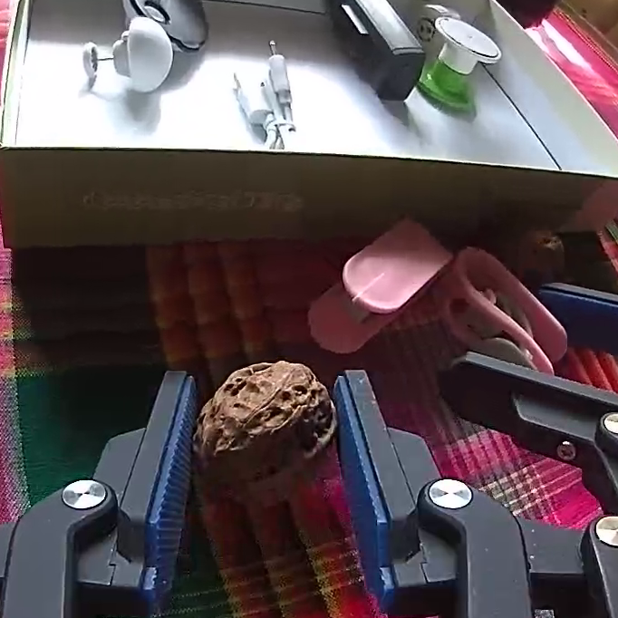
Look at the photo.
Which vertical line of a 3x3 composition grid lies closer to the box near (104, 164): left or right?
[A] left
[B] right
[A]
If the camera pans steadily, which direction, left or right, keeps the box near (104, 164) in view the longest?
[A] right
[B] left
[B]
